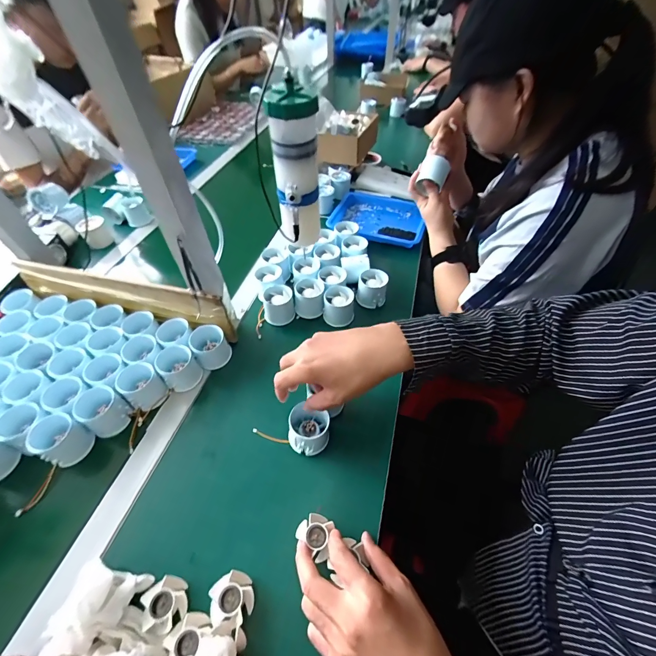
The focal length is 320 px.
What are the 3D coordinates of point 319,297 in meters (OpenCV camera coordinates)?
(-0.016, -0.053, 0.562)

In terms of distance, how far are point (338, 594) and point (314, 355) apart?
0.731 ft

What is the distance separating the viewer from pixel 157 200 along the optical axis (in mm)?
372

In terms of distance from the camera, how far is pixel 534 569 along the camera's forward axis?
0.421 meters

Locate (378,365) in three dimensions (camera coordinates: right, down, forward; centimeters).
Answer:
(5.3, 3.9, 33.5)

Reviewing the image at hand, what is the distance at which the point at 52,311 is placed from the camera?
565mm

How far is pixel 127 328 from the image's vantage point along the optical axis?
0.549m

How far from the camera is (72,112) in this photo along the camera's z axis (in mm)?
413

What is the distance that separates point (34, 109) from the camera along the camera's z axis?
1.244 feet

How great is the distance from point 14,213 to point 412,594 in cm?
75.2

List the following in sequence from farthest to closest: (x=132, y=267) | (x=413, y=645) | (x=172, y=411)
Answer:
(x=132, y=267) > (x=172, y=411) > (x=413, y=645)

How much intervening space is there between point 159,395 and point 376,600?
0.384 m

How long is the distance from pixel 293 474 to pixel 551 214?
0.510 m

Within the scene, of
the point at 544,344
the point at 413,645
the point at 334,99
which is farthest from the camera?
the point at 334,99

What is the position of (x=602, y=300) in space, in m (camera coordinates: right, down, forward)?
(0.308, -0.031, 0.363)

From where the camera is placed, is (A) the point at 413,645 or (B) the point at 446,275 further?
(B) the point at 446,275

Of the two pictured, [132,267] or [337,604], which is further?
[132,267]

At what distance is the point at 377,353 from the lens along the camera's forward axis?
0.335m

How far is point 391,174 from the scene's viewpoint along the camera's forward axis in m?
0.915

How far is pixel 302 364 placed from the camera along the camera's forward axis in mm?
349

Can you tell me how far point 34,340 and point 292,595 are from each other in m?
0.536

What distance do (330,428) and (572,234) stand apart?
439mm

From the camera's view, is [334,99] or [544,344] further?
[334,99]
